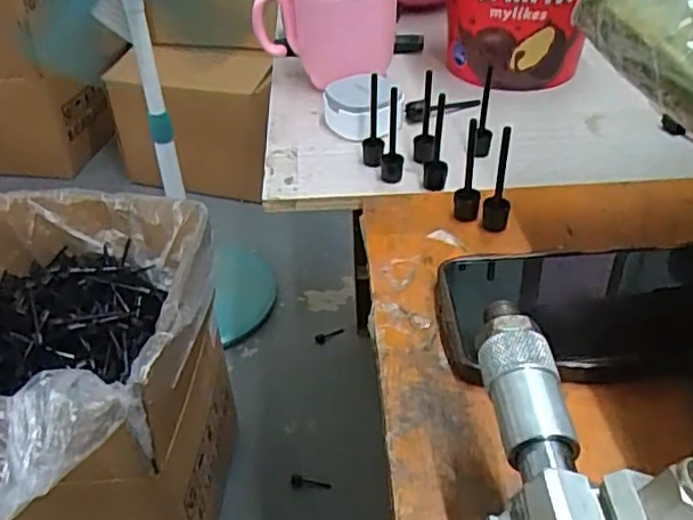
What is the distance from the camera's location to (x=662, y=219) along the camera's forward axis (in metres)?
0.393

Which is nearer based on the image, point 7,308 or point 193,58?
point 7,308

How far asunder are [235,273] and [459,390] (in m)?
1.152

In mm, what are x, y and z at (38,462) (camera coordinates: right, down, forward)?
(-275, 180, 584)

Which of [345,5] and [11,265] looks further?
[11,265]

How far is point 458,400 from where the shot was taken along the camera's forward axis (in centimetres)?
29.7

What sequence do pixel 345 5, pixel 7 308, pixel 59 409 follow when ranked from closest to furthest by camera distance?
1. pixel 345 5
2. pixel 59 409
3. pixel 7 308

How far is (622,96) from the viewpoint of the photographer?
1.645 ft

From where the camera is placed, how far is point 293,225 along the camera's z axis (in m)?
1.380

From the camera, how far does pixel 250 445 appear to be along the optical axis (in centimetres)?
114.3

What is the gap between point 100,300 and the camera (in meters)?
0.867

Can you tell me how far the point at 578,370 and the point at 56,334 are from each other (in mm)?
709

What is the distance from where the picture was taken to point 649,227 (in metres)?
0.389

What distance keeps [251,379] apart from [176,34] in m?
0.860

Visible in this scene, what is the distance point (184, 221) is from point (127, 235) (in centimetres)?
9.7

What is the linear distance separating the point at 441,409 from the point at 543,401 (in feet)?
0.305

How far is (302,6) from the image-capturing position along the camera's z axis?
498mm

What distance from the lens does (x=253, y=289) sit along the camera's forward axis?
141.0 cm

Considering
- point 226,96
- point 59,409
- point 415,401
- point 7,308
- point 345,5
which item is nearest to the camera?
point 415,401

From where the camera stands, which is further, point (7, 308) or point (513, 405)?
point (7, 308)

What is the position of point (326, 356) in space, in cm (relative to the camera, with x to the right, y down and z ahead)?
(-3.9, 18.1, 125.7)

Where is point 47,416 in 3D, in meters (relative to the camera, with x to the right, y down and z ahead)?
(-0.276, 0.144, 0.604)

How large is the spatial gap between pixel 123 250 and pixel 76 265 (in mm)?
82
